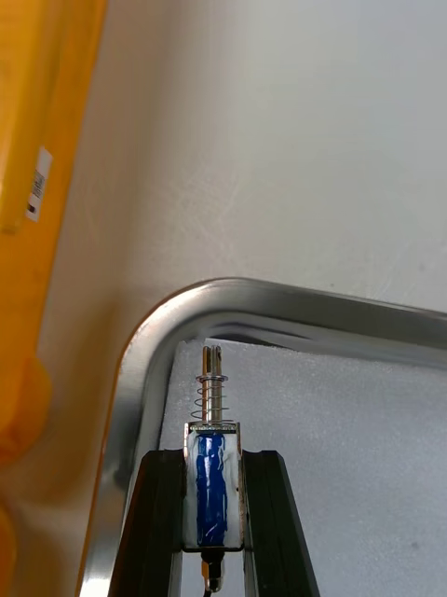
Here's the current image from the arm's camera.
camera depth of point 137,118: 158 millimetres
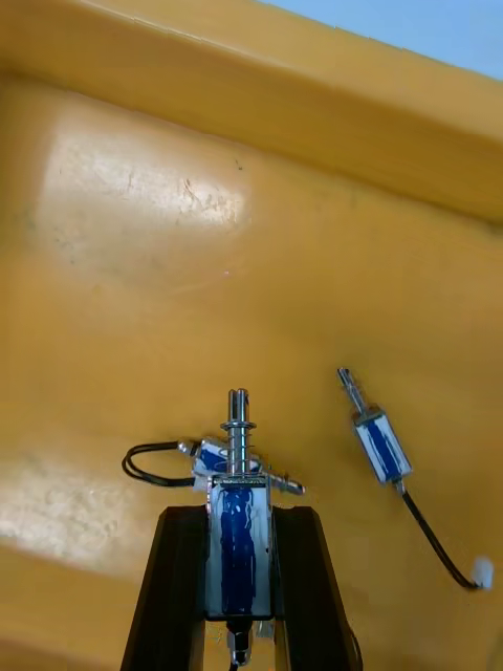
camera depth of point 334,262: 181 millimetres
